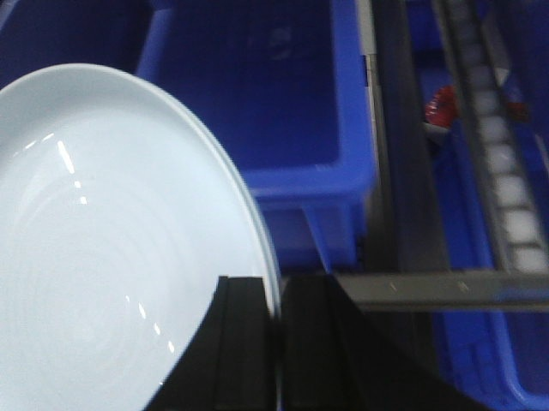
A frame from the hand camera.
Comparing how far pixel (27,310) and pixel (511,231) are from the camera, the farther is pixel (511,231).
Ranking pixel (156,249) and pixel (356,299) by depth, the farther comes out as pixel (356,299).
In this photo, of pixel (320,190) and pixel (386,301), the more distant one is pixel (386,301).
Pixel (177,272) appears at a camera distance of 13.7 cm.
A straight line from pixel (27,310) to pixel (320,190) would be 14.6 cm long.
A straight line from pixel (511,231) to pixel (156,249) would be 34.4 cm long.
